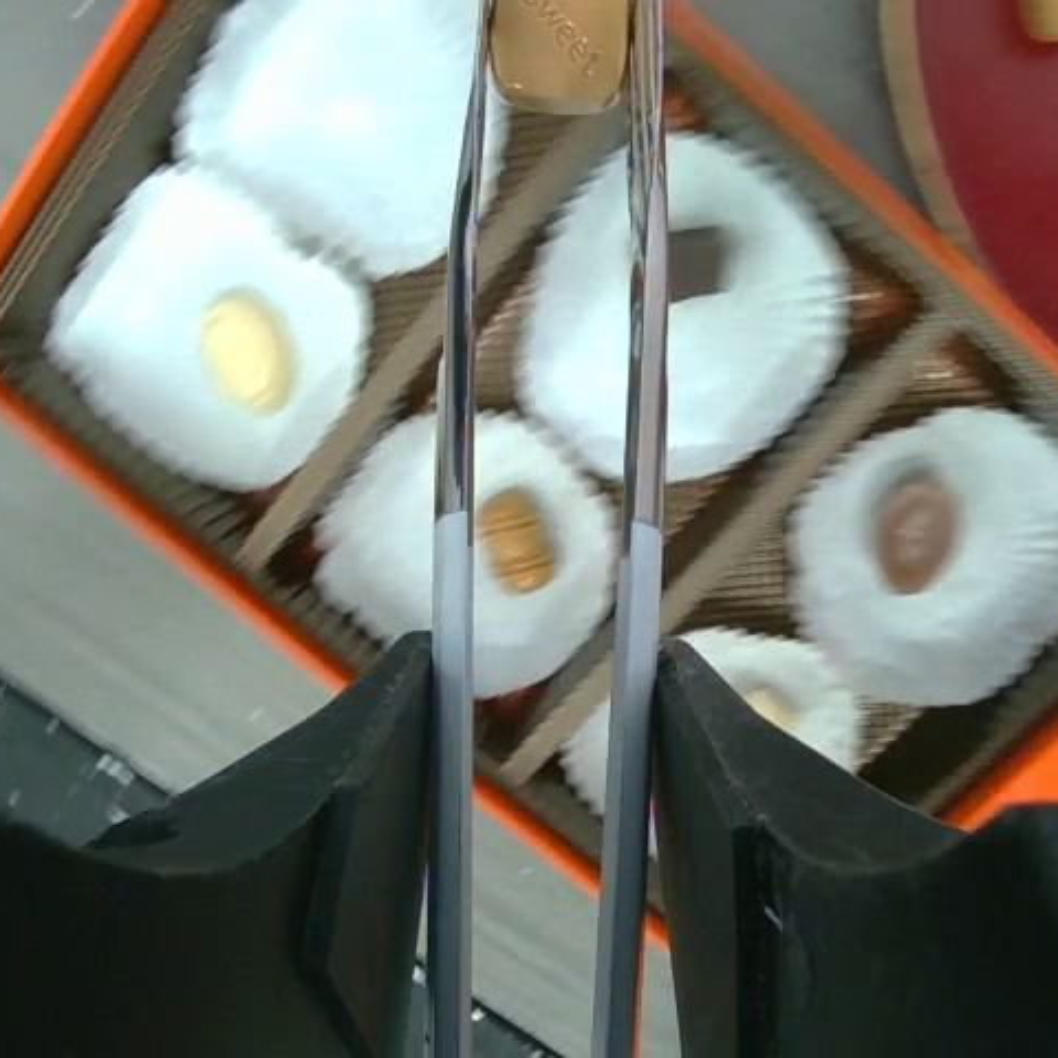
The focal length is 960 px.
Input: What's the chocolate located at [918, 519]'s width?
A) 2.4 cm
B) 1.4 cm
Output: A)
Input: Roughly how long would you say the chocolate located at [918, 519] is?
A) 6.9 cm
B) 1.0 cm
C) 3.6 cm
D) 1.9 cm
Output: C)
Input: please estimate depth for the chocolate located at [918, 519]
A) 129.2 cm
B) 47.6 cm
C) 28.9 cm
D) 78.4 cm
Output: C)
